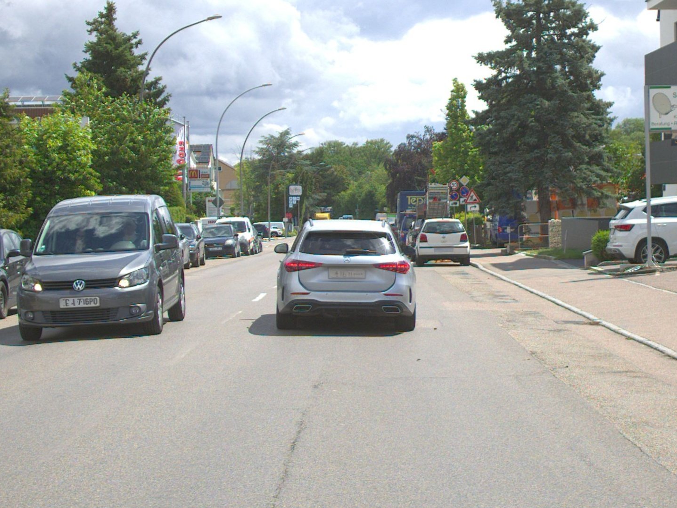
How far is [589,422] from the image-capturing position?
11.9 m

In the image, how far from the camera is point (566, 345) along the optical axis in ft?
62.3

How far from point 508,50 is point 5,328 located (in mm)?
46062

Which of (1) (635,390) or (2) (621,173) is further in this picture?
(2) (621,173)

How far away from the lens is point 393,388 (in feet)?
46.9

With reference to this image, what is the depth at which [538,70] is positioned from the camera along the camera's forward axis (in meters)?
63.0

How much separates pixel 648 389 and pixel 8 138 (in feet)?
92.5

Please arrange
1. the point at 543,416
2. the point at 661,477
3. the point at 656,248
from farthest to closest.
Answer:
1. the point at 656,248
2. the point at 543,416
3. the point at 661,477

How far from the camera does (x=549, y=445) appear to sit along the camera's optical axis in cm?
1072

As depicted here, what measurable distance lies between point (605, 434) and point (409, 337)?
9111 mm

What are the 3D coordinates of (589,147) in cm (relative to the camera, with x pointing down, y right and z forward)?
(-417, 991, 6351)

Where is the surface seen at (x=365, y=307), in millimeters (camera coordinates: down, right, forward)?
(650, 328, 19729)

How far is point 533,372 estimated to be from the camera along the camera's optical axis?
1563cm

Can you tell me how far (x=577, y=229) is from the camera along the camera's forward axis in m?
60.0

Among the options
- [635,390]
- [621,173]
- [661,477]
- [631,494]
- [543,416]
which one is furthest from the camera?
[621,173]

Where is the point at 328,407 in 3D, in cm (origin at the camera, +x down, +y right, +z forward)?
(122, -8, 1291)

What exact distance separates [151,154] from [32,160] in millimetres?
24127

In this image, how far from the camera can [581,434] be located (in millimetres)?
11158

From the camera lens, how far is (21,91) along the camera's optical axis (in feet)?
135

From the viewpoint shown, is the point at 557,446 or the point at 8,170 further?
the point at 8,170

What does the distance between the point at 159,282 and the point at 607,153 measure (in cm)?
4484

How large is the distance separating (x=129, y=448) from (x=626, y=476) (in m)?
3.20

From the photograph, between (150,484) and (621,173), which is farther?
(621,173)
